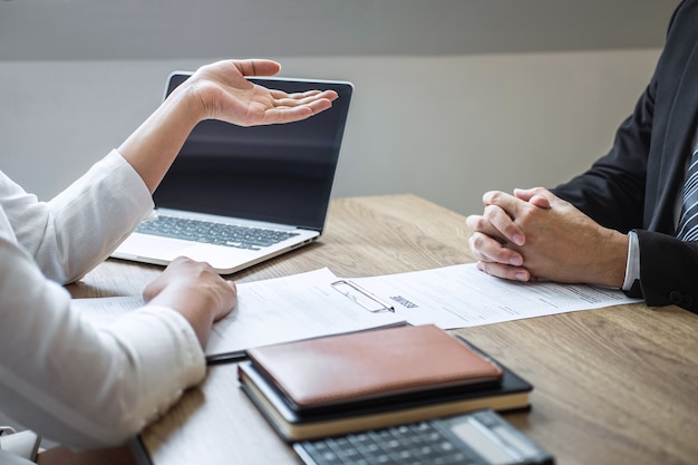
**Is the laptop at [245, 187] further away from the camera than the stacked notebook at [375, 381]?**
yep

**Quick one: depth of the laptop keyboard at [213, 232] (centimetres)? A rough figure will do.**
149 cm

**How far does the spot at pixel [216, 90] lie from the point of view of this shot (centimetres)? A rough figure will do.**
138 cm

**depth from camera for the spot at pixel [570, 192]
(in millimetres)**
1625 mm

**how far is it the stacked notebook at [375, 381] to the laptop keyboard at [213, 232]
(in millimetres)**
525 mm

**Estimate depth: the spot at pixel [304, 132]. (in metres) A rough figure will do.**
1.53 m

